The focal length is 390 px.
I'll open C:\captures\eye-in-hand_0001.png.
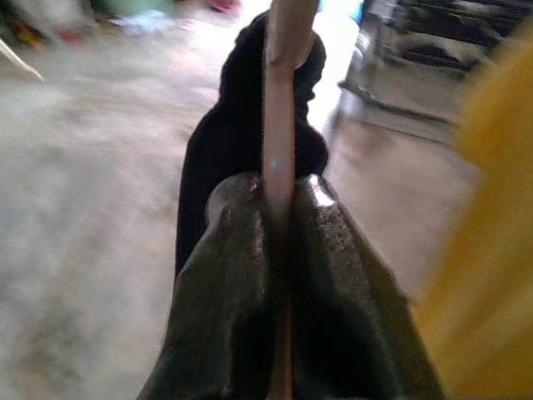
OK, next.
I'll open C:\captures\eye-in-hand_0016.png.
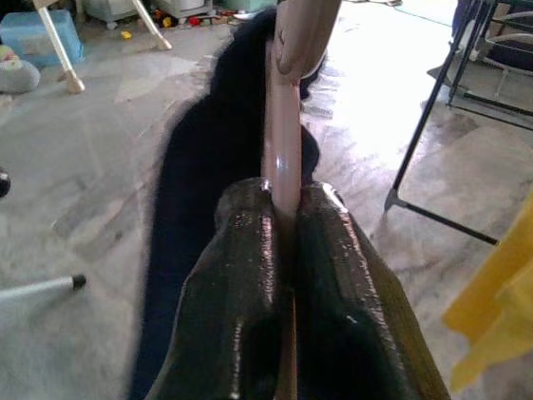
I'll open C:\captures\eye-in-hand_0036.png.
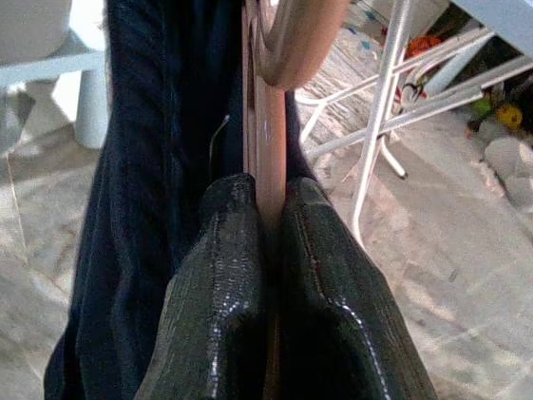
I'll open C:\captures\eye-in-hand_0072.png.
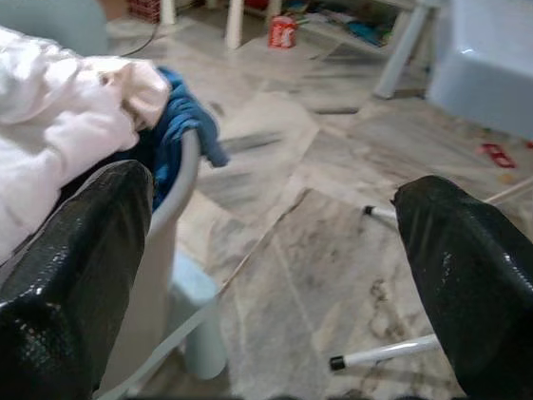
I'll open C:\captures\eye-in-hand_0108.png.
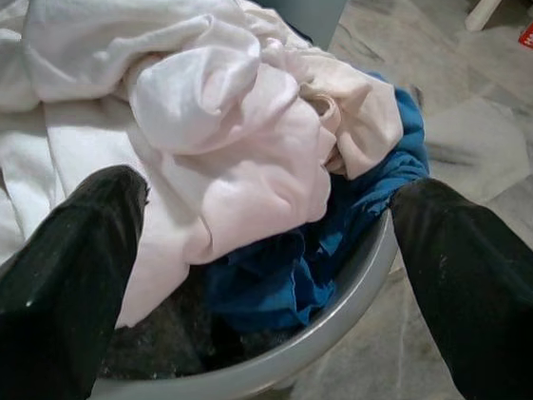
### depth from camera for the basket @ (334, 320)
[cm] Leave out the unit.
22.8

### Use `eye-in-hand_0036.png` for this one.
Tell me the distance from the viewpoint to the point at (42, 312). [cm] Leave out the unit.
75.7

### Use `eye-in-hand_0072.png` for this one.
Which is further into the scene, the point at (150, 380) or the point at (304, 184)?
point at (304, 184)

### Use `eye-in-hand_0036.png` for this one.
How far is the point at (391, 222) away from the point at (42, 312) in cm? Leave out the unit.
101.0

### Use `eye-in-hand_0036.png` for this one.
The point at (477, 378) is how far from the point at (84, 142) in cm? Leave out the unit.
120.4

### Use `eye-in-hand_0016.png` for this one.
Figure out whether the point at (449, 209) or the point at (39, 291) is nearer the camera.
point at (39, 291)

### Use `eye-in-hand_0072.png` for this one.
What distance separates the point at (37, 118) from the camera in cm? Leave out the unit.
25.6

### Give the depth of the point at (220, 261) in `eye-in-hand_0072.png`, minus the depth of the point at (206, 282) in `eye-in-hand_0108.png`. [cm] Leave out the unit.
77.3

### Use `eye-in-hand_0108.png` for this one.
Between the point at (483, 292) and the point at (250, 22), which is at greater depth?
point at (250, 22)

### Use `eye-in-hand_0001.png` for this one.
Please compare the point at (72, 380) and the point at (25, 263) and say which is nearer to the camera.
point at (72, 380)

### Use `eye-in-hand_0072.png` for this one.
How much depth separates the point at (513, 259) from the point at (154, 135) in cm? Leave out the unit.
33.0

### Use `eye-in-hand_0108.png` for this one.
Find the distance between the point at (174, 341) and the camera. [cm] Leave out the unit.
21.8

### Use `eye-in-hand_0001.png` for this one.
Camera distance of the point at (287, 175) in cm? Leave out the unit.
8.6

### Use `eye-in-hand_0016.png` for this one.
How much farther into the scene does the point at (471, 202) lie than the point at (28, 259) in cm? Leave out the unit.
21.0

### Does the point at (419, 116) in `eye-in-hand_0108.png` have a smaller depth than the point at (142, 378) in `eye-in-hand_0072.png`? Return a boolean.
True

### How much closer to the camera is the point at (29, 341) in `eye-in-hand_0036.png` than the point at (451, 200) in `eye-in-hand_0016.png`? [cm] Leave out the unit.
46.8

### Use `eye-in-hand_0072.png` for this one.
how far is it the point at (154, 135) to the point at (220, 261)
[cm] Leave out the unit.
65.0

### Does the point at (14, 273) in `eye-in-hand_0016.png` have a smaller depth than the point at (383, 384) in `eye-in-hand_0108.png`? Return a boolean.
False

